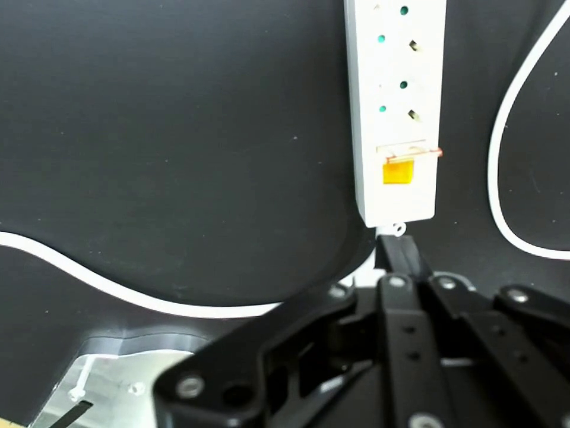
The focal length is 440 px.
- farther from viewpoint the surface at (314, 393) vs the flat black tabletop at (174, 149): the flat black tabletop at (174, 149)
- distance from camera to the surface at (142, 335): 15.6 inches
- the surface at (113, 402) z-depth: 16.2 inches
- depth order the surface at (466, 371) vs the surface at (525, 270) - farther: the surface at (525, 270)
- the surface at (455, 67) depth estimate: 11.1 inches
